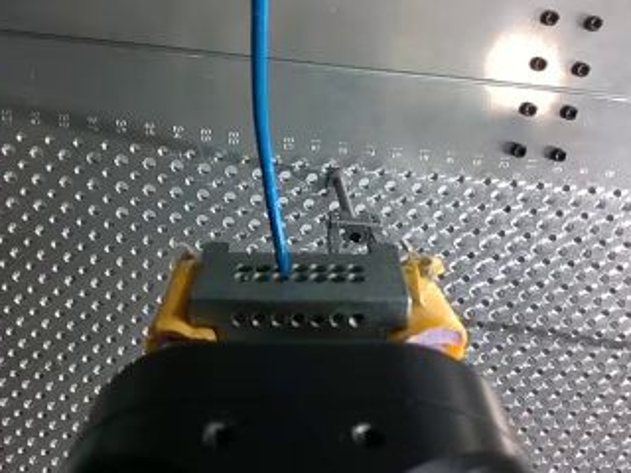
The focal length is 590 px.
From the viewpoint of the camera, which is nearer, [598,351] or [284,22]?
[284,22]

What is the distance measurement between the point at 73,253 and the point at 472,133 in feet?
1.081

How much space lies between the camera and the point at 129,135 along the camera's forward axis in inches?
17.67

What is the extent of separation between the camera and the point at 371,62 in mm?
437

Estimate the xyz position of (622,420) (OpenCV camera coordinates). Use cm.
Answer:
(28.1, 16.9, 54.9)

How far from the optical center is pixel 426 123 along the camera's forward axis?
45.3 cm

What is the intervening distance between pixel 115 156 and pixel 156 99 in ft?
0.182

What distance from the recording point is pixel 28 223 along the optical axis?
471 millimetres

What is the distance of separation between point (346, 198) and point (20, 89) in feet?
0.827

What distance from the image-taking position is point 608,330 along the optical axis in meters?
0.516

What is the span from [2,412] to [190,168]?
0.960 feet

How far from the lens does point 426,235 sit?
1.586 feet

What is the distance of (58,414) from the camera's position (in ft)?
1.749

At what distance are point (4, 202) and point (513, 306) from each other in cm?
42.3

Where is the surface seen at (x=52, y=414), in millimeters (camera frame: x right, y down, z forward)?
(-239, 162, 533)

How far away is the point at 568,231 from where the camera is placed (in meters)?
0.485

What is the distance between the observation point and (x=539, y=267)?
49.5 cm

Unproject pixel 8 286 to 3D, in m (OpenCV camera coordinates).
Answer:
(-0.255, 0.042, 0.489)

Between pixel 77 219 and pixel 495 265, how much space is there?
1.119ft
